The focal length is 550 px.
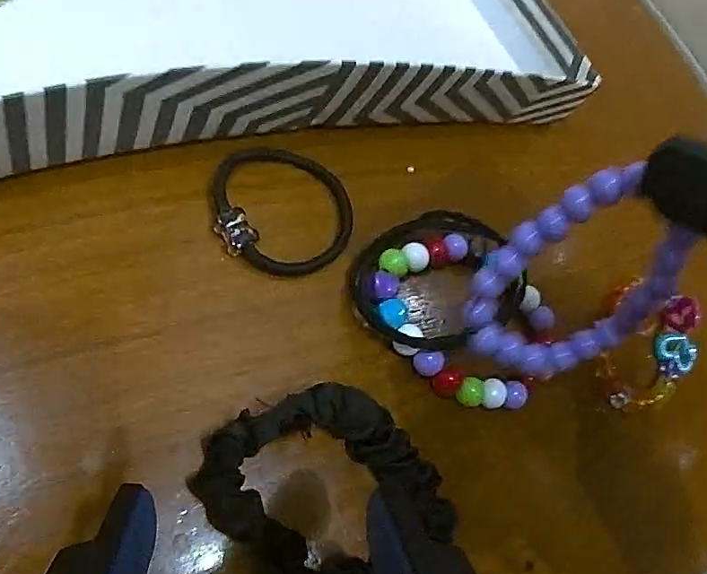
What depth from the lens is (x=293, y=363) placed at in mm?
152

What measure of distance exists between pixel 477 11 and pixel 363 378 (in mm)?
222

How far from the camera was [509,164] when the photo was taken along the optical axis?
229 millimetres

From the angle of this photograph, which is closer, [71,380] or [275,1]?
[71,380]

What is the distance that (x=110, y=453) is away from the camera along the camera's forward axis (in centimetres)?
12.2

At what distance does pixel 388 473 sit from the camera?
149 mm

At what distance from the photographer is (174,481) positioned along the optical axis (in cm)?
12.6

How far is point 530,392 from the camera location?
187mm

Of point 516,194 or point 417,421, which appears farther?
point 516,194

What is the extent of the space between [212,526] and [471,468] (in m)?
0.083

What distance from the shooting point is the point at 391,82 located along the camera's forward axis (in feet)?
0.560

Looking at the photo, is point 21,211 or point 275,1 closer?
point 21,211

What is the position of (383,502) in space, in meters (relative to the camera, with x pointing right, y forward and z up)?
(0.007, 0.103, -0.042)

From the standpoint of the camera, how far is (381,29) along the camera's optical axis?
0.746 ft

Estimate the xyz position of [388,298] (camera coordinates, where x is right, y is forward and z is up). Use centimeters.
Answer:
(1.1, 16.6, -0.3)

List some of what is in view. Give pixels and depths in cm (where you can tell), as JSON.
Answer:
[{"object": "purple bead bracelet", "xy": [549, 283]}, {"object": "black fabric scrunchie", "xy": [326, 498], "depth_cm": 14.2}, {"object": "orange charm bracelet", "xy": [663, 352]}, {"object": "multicolour bead bracelet", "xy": [442, 327]}, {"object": "thin black hair tie", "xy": [282, 211]}, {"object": "striped tray", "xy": [129, 121], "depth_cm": 13.5}]

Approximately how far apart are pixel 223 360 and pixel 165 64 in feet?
0.344

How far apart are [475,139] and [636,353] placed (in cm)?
11.7
